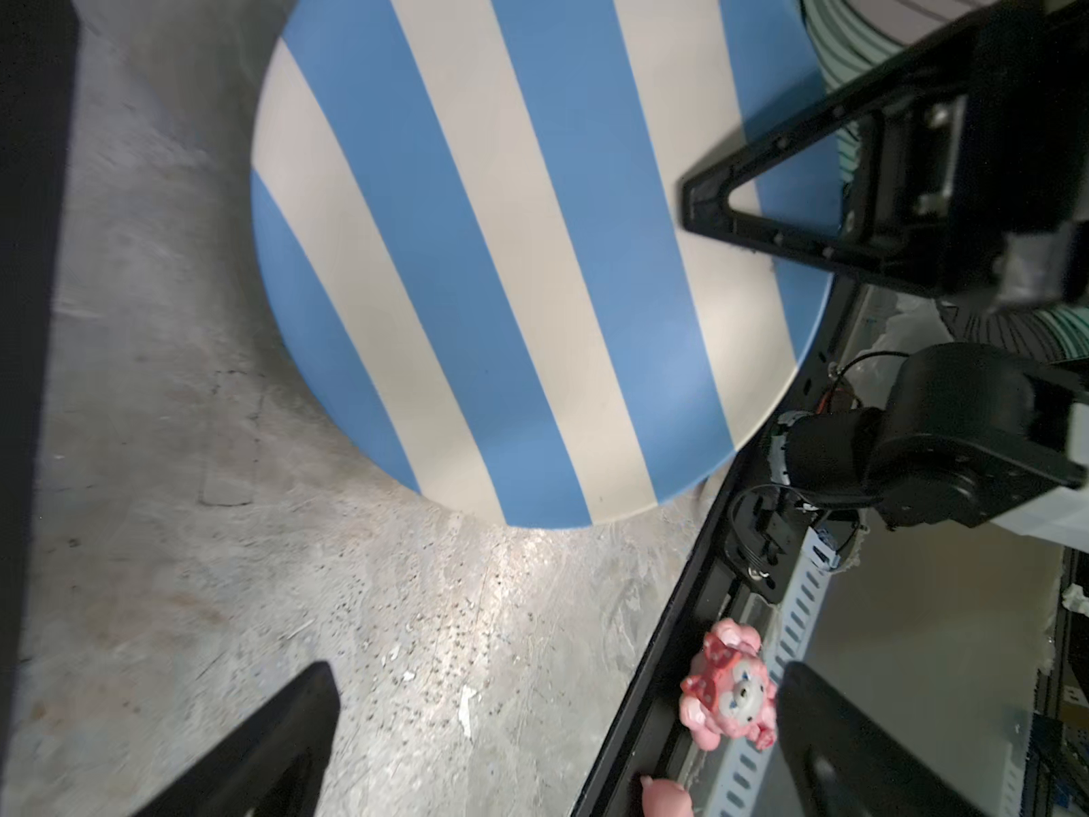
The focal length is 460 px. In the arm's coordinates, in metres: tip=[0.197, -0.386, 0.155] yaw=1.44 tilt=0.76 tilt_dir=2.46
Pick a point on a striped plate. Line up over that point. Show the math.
Striped plate: pixel (549, 353)
Spot straight below the gripper: (417, 578)
Gap right in the picture ≈ 0.028 m
Gap up in the picture ≈ 0.085 m
Picture right, in the arm's axes = (cos(yaw), sin(yaw)) = (cos(1.44), sin(1.44)) = (0.130, 0.991)
Picture up, in the arm's axes = (-sin(yaw), cos(yaw)) = (-0.991, 0.130)
Move = gap right × picture right + gap up × picture up = 0.028 × (0.130, 0.991) + 0.085 × (-0.991, 0.130) = (-0.081, 0.039) m
Goal = tip + move = (0.197, -0.386) + (-0.081, 0.039) = (0.116, -0.347) m
Distance to move = √((-0.081)² + 0.039²) = 0.090 m
Already lined up (within 0.02 m)? 0.090 ≥ 0.02, so no
